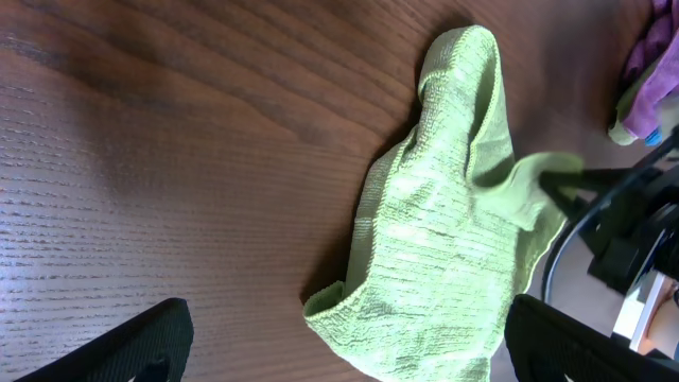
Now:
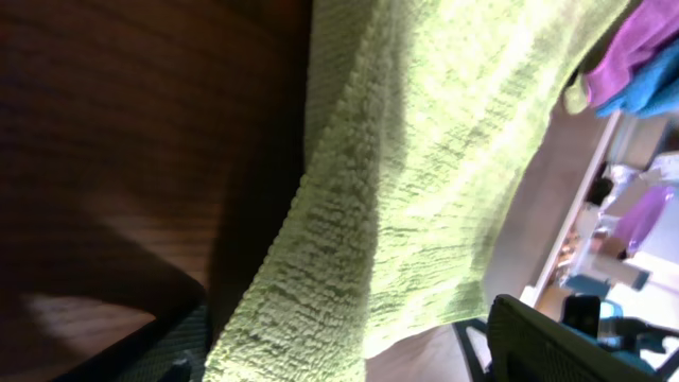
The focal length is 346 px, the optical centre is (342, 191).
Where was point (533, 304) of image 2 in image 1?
[646, 319]
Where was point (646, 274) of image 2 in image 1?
out of view
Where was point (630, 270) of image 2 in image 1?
out of view
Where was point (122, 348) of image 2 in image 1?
on the gripper
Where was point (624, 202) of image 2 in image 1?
out of view
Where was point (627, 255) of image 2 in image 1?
out of view
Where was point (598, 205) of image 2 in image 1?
out of view
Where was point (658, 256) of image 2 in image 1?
out of view
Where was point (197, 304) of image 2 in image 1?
on the gripper
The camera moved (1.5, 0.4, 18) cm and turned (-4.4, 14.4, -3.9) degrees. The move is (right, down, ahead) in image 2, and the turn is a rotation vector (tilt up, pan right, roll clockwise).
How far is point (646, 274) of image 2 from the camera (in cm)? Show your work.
Match in image 1: out of view, so can't triangulate
Depth by eye ≈ 133.0 cm
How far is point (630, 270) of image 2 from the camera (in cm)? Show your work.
Match in image 1: out of view, so can't triangulate
Depth by eye ≈ 135.7 cm
